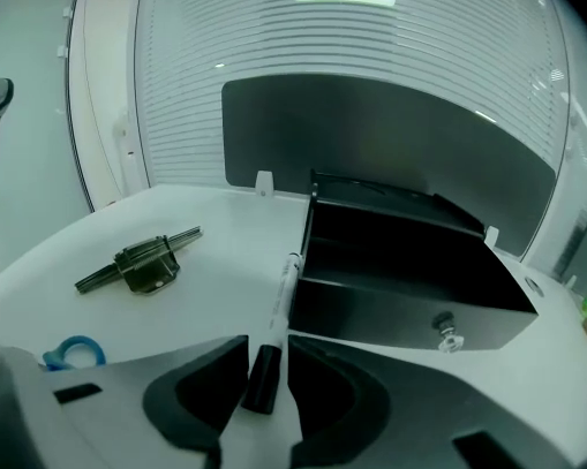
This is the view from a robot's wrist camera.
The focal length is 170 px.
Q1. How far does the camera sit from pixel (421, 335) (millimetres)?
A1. 106 millimetres

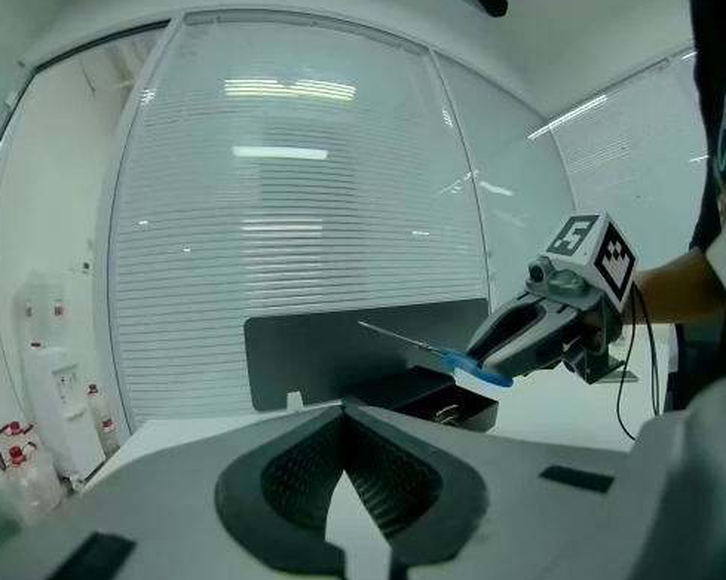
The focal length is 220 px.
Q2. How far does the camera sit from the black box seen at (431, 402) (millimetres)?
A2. 462 millimetres

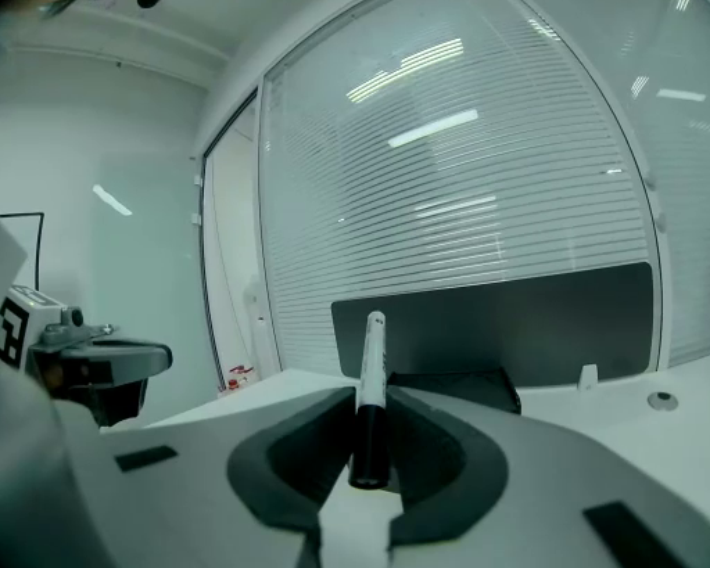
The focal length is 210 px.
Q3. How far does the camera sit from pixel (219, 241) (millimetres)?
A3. 1779 millimetres

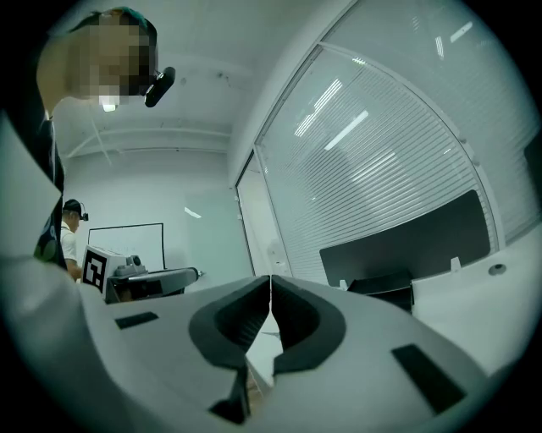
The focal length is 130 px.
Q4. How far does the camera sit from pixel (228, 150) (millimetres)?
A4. 2360 millimetres

